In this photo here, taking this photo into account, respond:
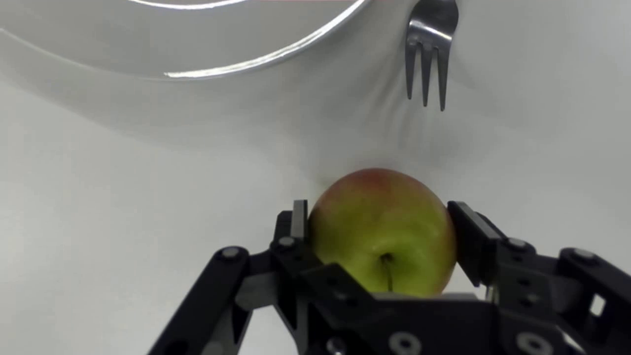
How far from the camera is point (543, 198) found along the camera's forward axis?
0.654 ft

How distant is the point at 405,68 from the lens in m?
0.18

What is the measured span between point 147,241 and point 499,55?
219 mm

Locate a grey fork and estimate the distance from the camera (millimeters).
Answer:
(433,29), 173 millimeters

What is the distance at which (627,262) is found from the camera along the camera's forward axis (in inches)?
8.28

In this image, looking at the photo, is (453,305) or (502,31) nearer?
(453,305)

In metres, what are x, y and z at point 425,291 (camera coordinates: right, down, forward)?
(0.047, 0.047, 0.139)

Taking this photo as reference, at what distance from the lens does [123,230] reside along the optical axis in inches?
7.44

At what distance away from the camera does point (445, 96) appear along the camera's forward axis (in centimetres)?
18.4

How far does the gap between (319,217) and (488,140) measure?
112 millimetres

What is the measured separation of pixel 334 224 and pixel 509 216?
12.3cm

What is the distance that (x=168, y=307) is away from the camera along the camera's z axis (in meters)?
0.20

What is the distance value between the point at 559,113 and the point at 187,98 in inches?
8.07

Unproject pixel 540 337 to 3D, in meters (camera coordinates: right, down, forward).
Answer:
(0.048, 0.034, 0.071)

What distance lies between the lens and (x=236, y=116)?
180 millimetres

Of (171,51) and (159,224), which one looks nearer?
(171,51)

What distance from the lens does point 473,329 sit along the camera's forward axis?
7.9 cm
